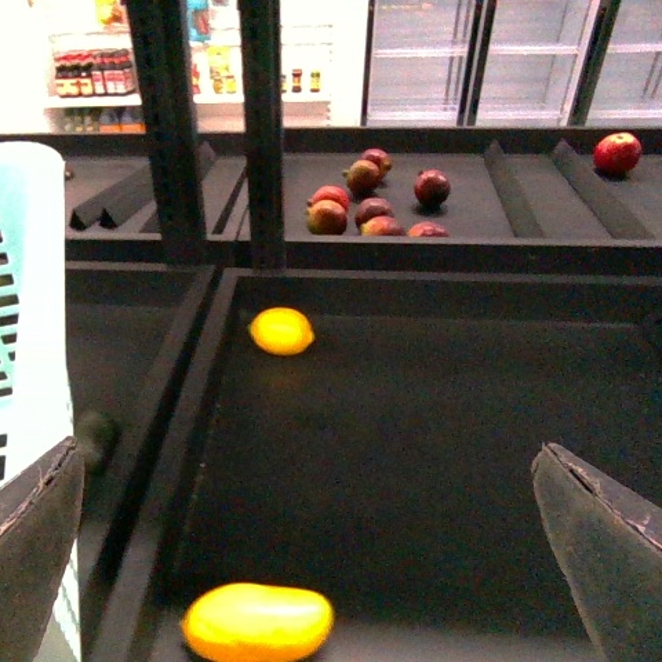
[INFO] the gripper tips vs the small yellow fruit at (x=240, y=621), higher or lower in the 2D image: higher
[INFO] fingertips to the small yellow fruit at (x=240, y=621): left 2.6 cm, down 32.3 cm, forward 17.5 cm
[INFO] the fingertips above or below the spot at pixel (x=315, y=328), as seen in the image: below
